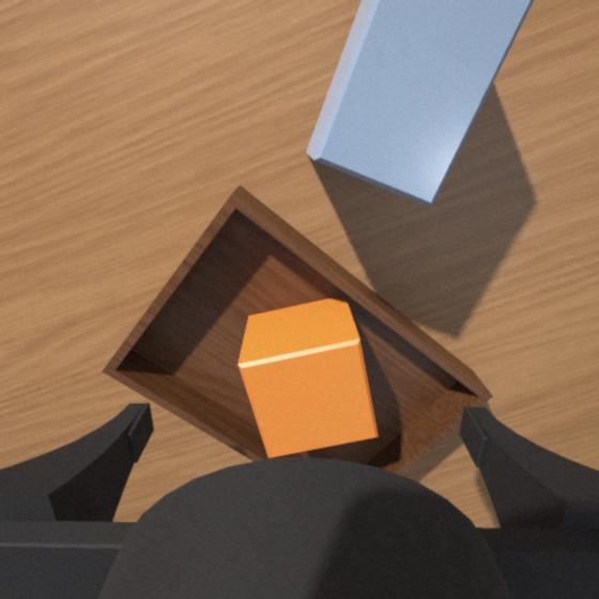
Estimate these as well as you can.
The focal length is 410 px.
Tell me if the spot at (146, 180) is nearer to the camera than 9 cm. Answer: no
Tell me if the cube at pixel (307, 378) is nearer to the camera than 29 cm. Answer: yes
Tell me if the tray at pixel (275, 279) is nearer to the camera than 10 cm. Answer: no
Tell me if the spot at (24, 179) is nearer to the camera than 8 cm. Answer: no
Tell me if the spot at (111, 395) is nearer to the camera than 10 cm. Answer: no
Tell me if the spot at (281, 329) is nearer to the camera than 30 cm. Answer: yes
